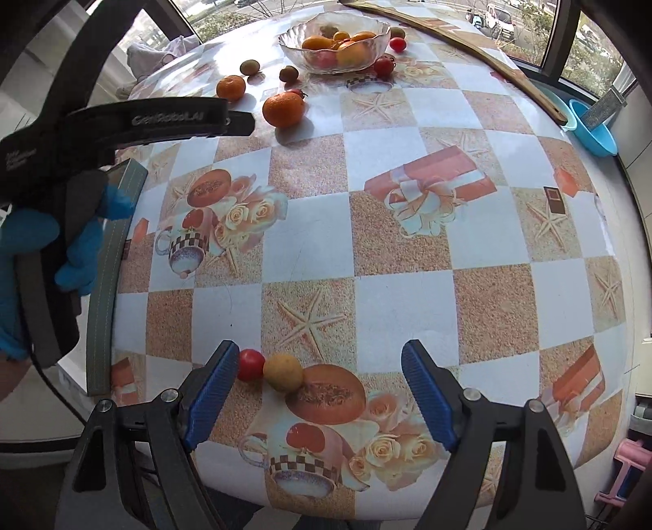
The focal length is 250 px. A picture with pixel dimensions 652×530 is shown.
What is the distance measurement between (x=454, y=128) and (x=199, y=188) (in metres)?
0.24

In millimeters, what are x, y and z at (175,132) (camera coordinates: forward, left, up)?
(84, 65, 66)

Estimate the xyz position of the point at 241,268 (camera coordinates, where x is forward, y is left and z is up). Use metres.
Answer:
(0.184, 0.059, 0.007)

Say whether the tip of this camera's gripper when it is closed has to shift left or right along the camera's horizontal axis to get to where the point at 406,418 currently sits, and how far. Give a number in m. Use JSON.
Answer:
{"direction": "right", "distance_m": 0.053}

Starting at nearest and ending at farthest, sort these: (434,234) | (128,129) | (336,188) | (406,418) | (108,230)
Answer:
(128,129), (406,418), (434,234), (336,188), (108,230)

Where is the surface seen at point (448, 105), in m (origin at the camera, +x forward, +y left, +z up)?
(0.173, -0.123, 0.165)

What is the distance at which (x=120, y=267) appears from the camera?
0.23m

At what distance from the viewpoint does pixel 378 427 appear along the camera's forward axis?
0.14m

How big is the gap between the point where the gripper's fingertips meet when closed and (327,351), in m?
0.03

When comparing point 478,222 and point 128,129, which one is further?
point 478,222

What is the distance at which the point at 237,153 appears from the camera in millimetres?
213

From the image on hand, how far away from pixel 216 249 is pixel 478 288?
19.9 cm

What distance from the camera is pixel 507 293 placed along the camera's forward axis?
135 millimetres

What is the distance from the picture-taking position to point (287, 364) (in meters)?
0.14

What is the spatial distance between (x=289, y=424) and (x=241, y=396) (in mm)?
42

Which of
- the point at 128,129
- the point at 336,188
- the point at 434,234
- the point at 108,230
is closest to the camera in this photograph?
the point at 128,129

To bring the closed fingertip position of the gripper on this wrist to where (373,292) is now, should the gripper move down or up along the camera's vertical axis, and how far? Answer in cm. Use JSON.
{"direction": "up", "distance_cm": 2.8}

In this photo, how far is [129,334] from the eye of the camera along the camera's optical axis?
20.3 centimetres

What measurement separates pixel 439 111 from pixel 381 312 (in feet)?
0.62

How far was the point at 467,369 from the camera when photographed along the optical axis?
0.13 meters

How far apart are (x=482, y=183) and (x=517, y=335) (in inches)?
4.52

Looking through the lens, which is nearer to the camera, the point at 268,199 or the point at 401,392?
the point at 401,392

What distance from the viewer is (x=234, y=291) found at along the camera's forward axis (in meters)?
0.18

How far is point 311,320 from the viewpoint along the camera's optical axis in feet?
0.54

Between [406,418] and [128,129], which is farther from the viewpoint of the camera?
[406,418]

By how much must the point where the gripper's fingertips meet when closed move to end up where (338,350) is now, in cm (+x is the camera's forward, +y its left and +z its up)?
(2.6, -1.1, -0.9)

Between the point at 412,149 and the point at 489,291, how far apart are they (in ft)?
0.41
